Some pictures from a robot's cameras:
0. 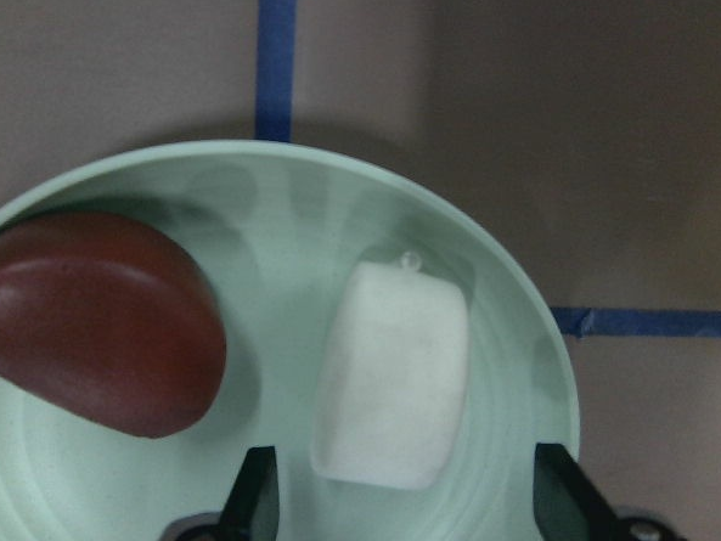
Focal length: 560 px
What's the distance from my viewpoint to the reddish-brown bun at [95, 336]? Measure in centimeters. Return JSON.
{"value_cm": 12.7}
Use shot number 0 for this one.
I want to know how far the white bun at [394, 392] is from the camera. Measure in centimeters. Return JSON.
{"value_cm": 15.3}
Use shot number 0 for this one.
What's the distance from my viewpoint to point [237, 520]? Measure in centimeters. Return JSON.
{"value_cm": 11.6}
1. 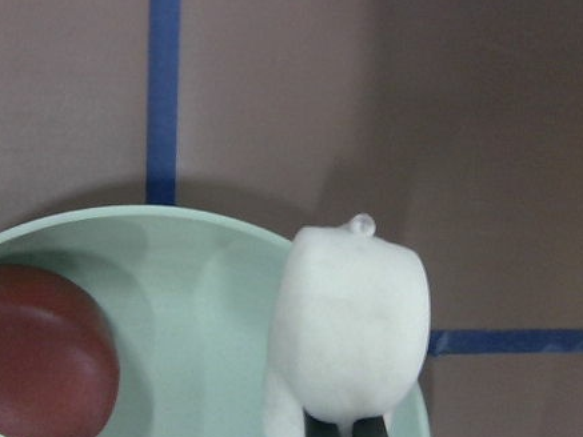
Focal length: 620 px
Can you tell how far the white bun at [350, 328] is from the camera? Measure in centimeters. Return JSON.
{"value_cm": 15.0}
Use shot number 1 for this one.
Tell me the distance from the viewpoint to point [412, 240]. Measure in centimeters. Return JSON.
{"value_cm": 25.8}
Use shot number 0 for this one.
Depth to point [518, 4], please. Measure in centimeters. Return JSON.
{"value_cm": 15.7}
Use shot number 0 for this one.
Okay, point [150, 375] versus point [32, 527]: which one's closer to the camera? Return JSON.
{"value": "point [150, 375]"}
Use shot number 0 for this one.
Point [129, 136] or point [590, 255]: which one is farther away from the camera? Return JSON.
{"value": "point [590, 255]"}
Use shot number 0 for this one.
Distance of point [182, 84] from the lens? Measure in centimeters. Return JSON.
{"value_cm": 15.4}
